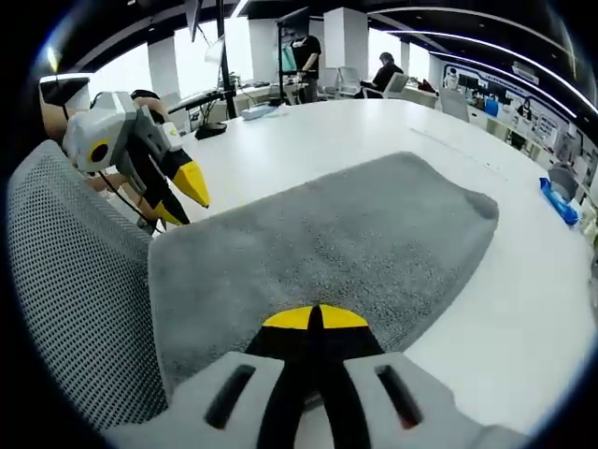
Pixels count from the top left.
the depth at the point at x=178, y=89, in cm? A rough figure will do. About 273 cm
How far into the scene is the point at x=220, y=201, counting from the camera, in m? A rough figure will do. About 0.23 m
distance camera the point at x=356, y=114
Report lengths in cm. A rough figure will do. About 54 cm
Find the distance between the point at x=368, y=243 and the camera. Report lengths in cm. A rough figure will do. About 15 cm
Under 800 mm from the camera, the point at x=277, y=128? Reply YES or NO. YES
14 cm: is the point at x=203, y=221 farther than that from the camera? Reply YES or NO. YES
